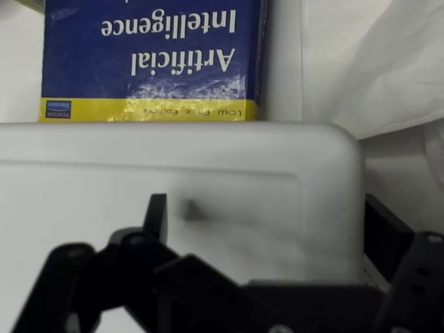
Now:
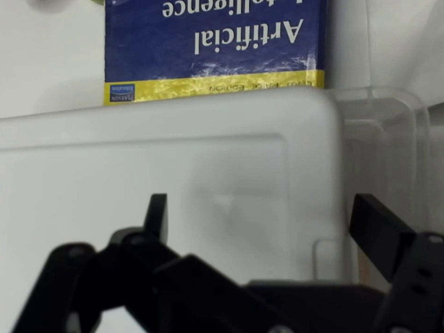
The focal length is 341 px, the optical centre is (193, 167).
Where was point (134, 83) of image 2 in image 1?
[71, 100]
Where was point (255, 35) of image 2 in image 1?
[189, 61]
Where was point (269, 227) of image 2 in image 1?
hidden
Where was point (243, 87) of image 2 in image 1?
[176, 112]
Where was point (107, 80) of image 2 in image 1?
[44, 95]
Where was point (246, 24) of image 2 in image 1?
[181, 49]
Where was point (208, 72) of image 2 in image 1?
[143, 94]
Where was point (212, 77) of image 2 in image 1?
[148, 100]
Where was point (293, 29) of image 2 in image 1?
[225, 57]
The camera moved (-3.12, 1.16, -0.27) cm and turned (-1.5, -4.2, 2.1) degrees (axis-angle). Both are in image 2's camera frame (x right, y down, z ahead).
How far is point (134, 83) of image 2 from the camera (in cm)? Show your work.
In image 1: (71, 100)
Lens distortion: small
Without the rotation = (71, 100) rotated by (1.5, 4.2, -2.1) degrees = (95, 96)
Disparity in x = 95 - 134 = -39 px
Pixels from centre = 95 - 193 = -98 px
Depth = (focal length * move right - pixels from centre * move ahead) / disparity = (341 * (-3.12) - (-98) * (-0.27)) / (-39) = (-1063.92 - 26.46) / (-39) = -1090.38 / (-39) = 28.0 cm
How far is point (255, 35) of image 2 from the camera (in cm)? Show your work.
In image 1: (189, 61)
Lens distortion: small
Without the rotation = (189, 61) rotated by (1.5, 4.2, -2.1) degrees = (210, 51)
Disparity in x = 210 - 255 = -45 px
Pixels from centre = 210 - 193 = 17 px
Depth = (focal length * move right - pixels from centre * move ahead) / disparity = (341 * (-3.12) - 17 * (-0.27)) / (-45) = (-1063.92 - (-4.59)) / (-45) = -1059.33 / (-45) = 23.5 cm
